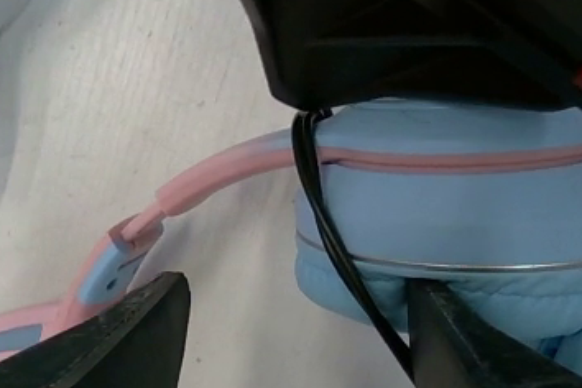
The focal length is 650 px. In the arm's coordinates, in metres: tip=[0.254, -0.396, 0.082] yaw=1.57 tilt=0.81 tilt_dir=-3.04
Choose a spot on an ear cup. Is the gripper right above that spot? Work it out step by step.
Ear cup: at (462, 212)
Going straight down, the gripper lands at: (299, 285)
Offset right in the image: about 0.037 m
Offset up in the image: about 0.019 m
Image right, in the arm's axes = (cos(yaw), sin(yaw)) = (cos(1.57), sin(1.57)) = (0.001, 1.000)
Image up, in the arm's axes = (-sin(yaw), cos(yaw)) = (-1.000, 0.001)
Move = offset right * image right + offset up * image up = 0.037 * (0.001, 1.000) + 0.019 * (-1.000, 0.001) = (-0.019, 0.037) m
Goal = tip + move = (0.254, -0.396) + (-0.019, 0.037) = (0.235, -0.359) m
Length of the move = sqrt((-0.019)^2 + 0.037^2) = 0.042 m
Lined up (within 0.02 m)? 0.042 >= 0.02, so no
